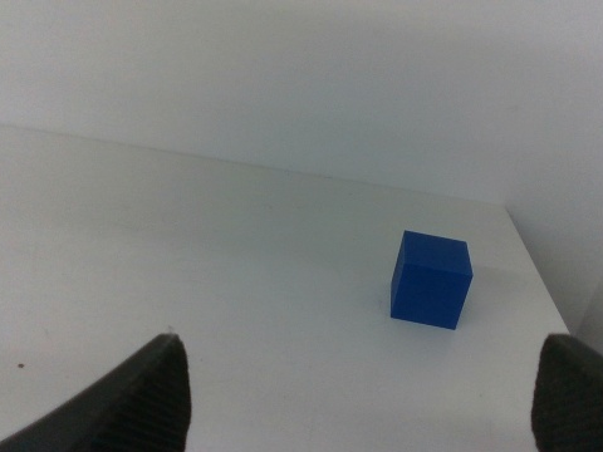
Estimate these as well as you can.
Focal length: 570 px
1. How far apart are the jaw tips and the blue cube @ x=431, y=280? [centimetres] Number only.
29
